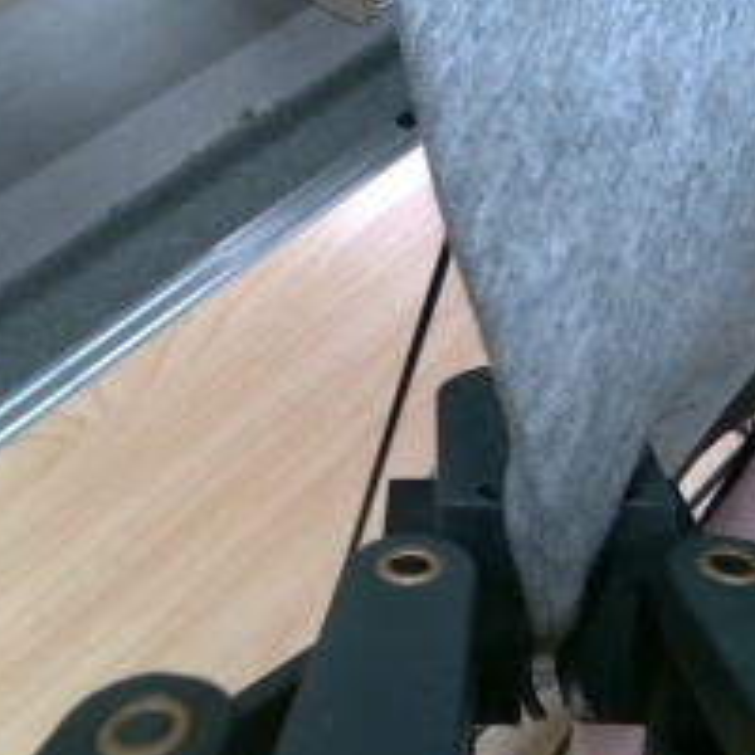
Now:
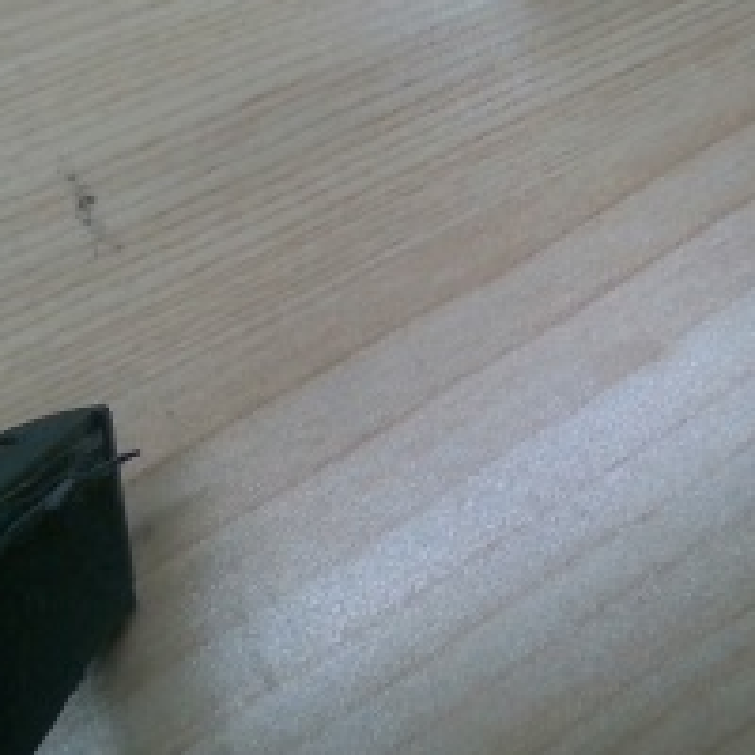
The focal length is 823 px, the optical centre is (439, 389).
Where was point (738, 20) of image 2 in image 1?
out of view
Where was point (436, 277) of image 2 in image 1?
out of view
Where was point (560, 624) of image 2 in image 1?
out of view
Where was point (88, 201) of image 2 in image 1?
out of view
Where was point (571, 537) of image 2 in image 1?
out of view
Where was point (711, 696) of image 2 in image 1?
out of view
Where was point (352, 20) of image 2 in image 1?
out of view
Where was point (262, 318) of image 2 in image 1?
out of view
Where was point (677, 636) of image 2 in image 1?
out of view
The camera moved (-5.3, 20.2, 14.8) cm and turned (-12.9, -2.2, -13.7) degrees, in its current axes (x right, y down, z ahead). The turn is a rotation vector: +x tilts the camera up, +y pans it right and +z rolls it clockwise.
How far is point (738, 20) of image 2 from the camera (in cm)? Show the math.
Match in image 1: out of view, so can't triangulate
Estimated depth ≈ 13.0 cm
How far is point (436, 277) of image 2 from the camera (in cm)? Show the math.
Match in image 1: out of view, so can't triangulate
Estimated depth ≈ 11.3 cm
